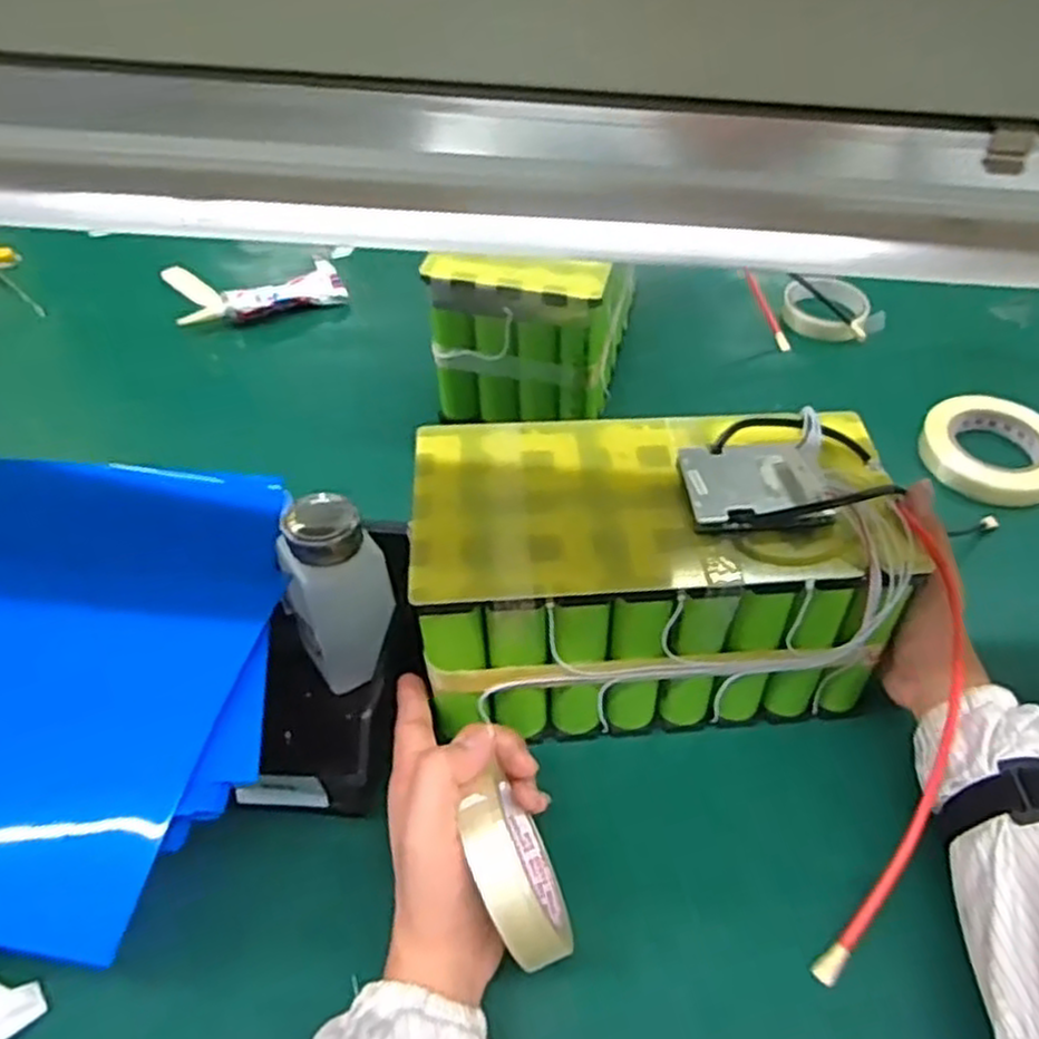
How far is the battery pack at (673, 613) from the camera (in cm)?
50.7
